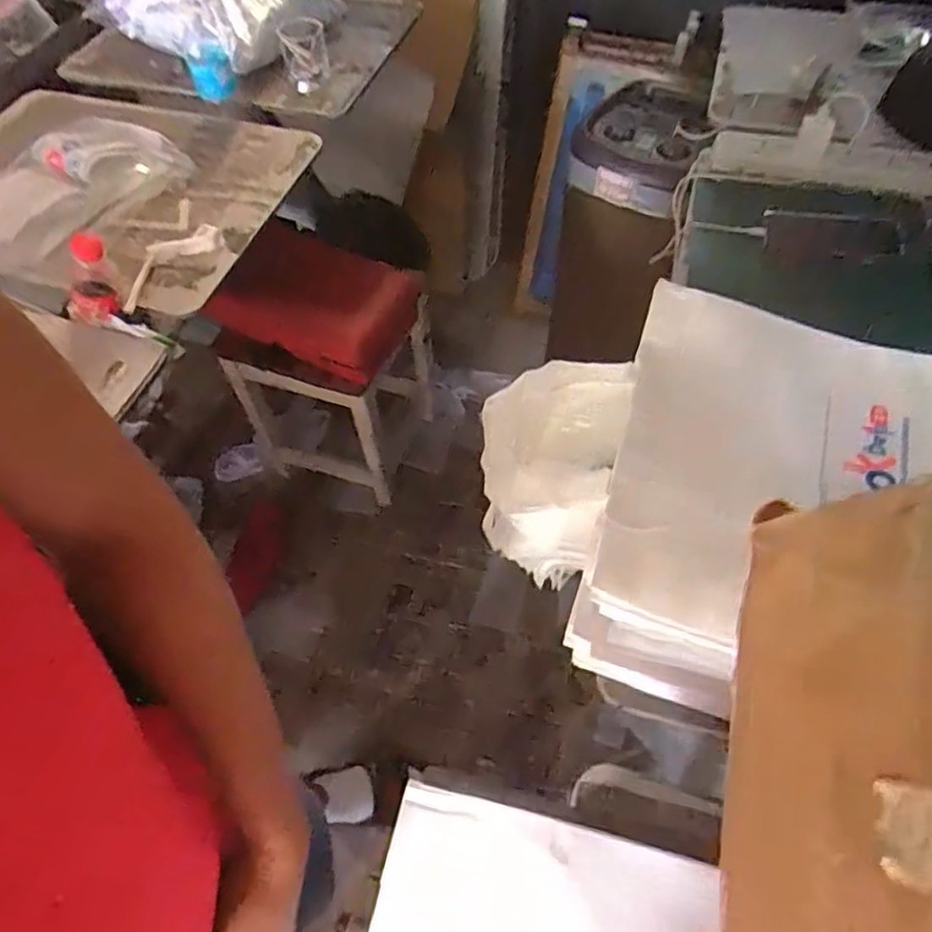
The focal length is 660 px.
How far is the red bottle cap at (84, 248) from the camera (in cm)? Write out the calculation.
Edge pixels: (68, 247), (104, 247)
Physical size ≈ 3.9 cm
Size in pixels = 104 − 68 = 36 px
Distance = focal length × physical size ÷ size in pixels = 660 × 3.9 ÷ 36 = 71.5 cm
